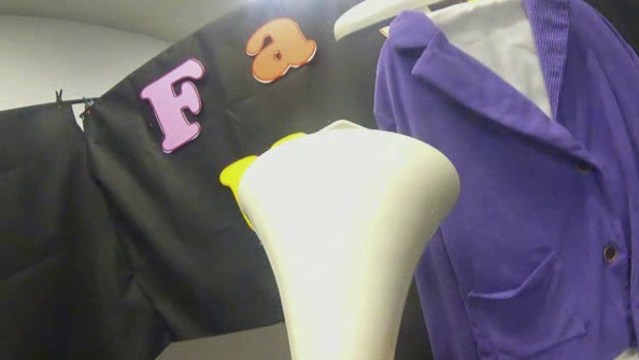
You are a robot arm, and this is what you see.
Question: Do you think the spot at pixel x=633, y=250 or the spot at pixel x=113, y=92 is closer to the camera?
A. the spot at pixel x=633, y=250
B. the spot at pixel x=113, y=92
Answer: A

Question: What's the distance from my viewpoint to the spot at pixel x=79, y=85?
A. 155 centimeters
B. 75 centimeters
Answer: A

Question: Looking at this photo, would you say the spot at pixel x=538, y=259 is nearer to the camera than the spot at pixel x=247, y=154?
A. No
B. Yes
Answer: B

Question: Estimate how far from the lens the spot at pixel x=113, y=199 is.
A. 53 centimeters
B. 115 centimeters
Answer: B

